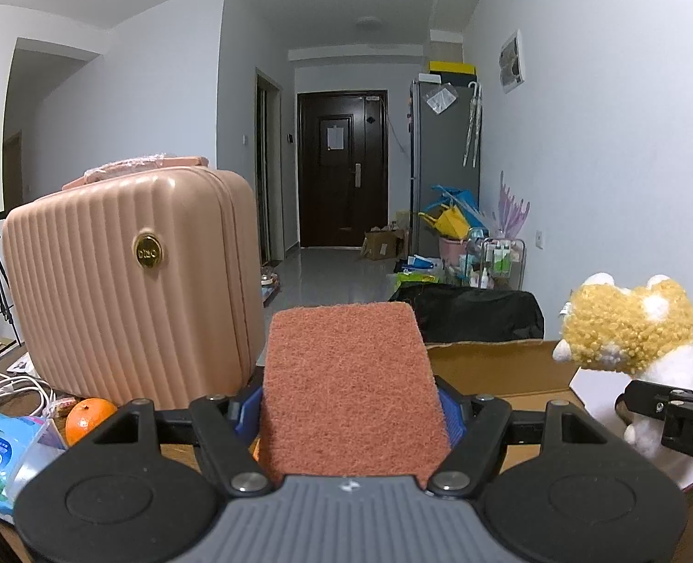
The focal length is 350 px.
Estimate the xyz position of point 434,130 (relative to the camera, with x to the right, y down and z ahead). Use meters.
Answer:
(0.685, -1.193, 2.473)

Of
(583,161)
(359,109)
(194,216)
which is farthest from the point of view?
(359,109)

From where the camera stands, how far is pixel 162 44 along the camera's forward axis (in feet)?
6.533

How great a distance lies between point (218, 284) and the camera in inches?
10.40

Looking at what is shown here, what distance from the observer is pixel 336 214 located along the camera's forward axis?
177.15 inches

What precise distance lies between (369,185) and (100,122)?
127.72 inches

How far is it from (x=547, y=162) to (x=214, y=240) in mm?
1594

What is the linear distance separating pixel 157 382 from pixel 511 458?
314 millimetres

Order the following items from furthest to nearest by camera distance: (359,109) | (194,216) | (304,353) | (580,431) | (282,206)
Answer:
1. (359,109)
2. (282,206)
3. (194,216)
4. (304,353)
5. (580,431)

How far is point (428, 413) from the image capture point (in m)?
0.115

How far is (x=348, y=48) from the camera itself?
355.7 centimetres

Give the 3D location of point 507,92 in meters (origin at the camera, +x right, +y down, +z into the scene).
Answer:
(0.980, -1.172, 1.729)

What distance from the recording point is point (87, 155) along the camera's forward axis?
7.571 feet

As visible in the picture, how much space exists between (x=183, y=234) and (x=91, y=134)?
3.226 metres

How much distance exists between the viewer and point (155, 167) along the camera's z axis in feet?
0.953

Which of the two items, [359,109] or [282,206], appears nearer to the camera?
[282,206]

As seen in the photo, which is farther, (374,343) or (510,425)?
(374,343)

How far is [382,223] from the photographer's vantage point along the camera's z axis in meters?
4.501

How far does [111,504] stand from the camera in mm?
42

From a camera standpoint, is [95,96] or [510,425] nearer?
[510,425]

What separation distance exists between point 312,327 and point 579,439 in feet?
0.371

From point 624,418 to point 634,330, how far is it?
0.164 meters

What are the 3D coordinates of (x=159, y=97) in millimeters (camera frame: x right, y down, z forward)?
(-1453, -1449, 2130)
